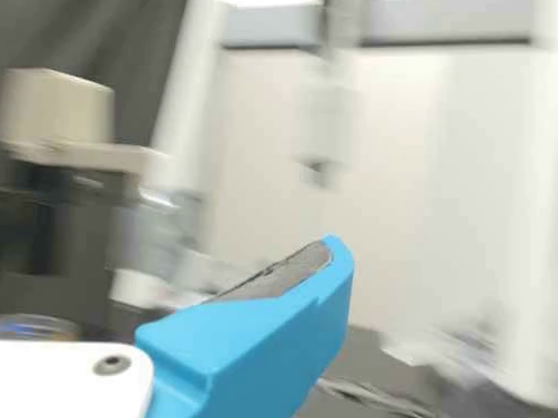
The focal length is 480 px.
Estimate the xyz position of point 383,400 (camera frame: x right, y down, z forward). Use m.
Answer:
(0.108, 0.200, 0.520)

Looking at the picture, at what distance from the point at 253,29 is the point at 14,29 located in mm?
807

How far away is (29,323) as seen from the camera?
514 millimetres

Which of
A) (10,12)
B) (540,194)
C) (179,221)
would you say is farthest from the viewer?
(10,12)

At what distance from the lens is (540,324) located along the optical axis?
27.7 centimetres

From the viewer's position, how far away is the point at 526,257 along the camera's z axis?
11.16 inches

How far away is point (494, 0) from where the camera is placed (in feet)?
1.108

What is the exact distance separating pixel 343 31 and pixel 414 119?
1.947 ft

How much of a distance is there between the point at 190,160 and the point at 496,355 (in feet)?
0.853

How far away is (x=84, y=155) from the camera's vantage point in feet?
1.428

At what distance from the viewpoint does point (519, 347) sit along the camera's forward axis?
281 mm

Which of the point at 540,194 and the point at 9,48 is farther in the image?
the point at 9,48

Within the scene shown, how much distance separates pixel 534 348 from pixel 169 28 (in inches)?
42.94

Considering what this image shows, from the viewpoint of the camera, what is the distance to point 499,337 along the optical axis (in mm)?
299

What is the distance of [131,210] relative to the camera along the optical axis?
0.391 metres

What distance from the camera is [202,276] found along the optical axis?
419 mm

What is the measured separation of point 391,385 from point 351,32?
0.394m

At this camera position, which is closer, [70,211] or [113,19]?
[70,211]

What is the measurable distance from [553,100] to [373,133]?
0.670m

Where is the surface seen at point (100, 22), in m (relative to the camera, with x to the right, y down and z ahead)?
(-0.402, -0.421, 1.071)

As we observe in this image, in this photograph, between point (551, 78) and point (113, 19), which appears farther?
point (113, 19)

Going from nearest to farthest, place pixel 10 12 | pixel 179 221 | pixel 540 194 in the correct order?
1. pixel 540 194
2. pixel 179 221
3. pixel 10 12

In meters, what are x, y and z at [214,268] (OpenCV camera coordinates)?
(-0.058, 0.054, 0.436)
